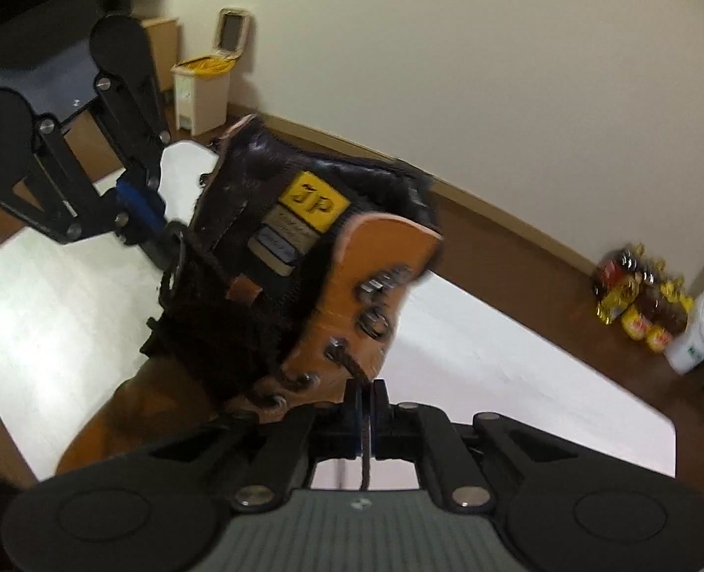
range to pixel 580,383: 0.34m
pixel 70,316 ↔ pixel 294,32 distance: 1.77m
pixel 521,136 distance from lens: 1.37m
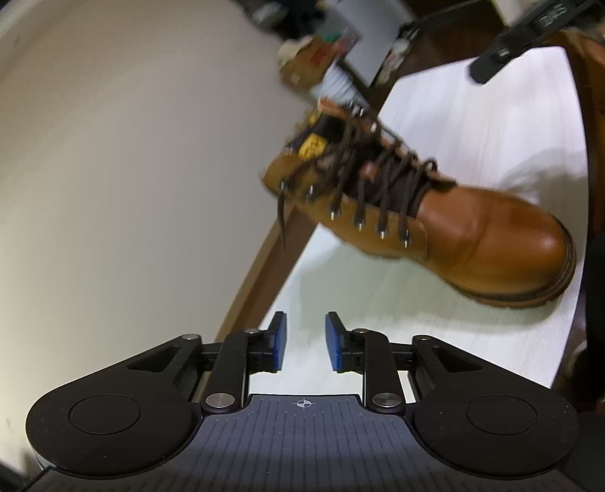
range to pixel 301,37: 1.84m
pixel 211,228 ↔ pixel 259,40 distance: 1.46m
pixel 443,432 distance from lens: 0.04m
